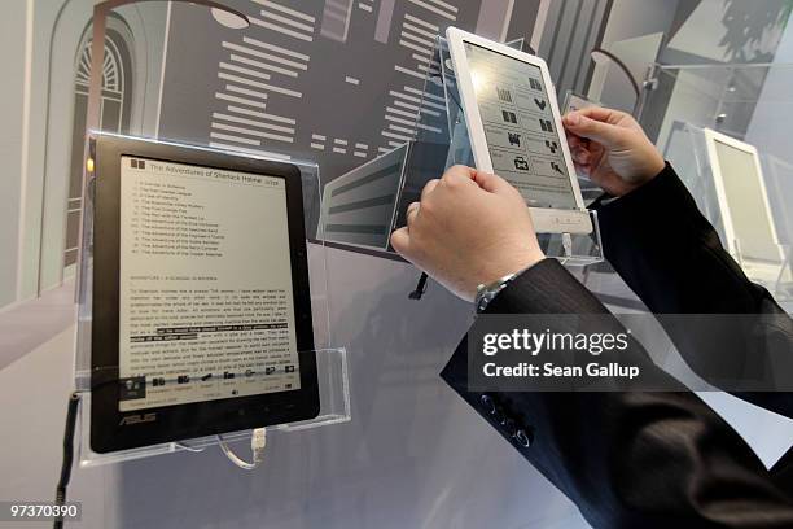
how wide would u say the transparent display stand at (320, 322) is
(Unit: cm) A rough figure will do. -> 21 centimetres
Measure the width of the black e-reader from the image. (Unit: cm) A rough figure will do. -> 15 centimetres
